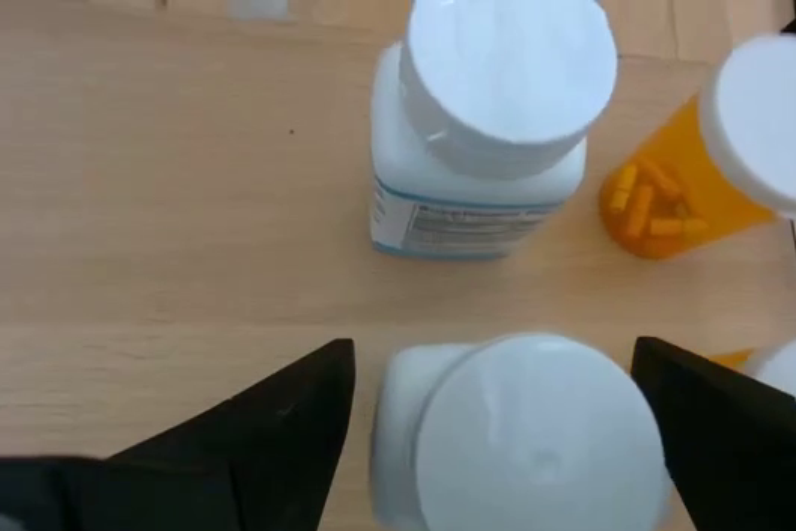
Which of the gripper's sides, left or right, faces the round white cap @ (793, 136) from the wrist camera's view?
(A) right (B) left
A
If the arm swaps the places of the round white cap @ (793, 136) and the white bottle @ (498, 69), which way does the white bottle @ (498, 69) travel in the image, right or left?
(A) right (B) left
A
